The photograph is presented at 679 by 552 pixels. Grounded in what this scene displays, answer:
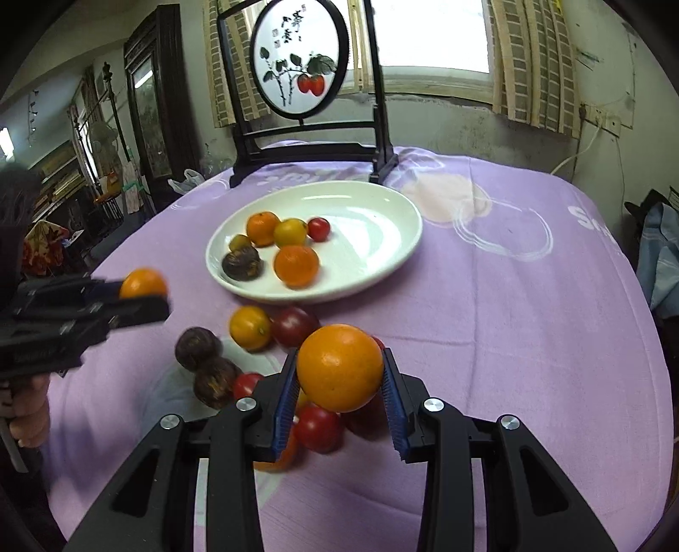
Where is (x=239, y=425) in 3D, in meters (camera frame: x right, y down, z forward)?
(-0.031, 0.041, 0.067)

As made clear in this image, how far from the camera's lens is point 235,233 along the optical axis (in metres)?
0.34

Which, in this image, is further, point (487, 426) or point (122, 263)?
point (122, 263)

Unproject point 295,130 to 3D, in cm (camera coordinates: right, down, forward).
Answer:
(-9.6, -33.5, 47.1)

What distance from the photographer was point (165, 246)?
37.9 cm

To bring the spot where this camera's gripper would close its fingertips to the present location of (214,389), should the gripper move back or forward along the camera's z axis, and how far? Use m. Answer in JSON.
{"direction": "forward", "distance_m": 0.045}

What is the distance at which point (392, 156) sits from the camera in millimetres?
479

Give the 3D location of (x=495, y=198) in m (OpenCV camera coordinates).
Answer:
(0.244, -0.144, 0.344)

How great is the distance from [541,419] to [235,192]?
58.8 cm

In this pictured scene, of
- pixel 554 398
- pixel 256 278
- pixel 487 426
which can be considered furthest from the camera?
pixel 256 278

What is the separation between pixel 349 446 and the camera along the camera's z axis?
0.15 metres

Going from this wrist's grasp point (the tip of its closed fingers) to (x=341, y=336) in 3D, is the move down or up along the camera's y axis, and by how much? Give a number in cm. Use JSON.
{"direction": "up", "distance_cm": 1.8}

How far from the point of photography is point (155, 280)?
0.437ft

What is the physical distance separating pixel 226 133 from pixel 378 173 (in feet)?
4.34

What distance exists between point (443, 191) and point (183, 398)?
43.5 centimetres

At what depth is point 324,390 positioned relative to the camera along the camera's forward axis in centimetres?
9.3

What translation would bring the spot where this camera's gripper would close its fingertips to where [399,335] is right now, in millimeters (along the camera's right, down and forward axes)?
(48, 2, 85)

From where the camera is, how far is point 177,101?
1.03 metres

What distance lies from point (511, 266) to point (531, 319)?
7.4cm

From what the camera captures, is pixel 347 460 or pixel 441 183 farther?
pixel 441 183

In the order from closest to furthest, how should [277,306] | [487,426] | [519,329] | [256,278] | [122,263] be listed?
[487,426] → [519,329] → [277,306] → [256,278] → [122,263]

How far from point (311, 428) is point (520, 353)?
17.4cm

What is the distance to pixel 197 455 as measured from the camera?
0.06 m

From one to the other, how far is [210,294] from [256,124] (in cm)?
128.4

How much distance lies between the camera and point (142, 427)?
0.16 m

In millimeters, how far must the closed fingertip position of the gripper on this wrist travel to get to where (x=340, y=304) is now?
119

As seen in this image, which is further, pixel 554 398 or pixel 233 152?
pixel 233 152
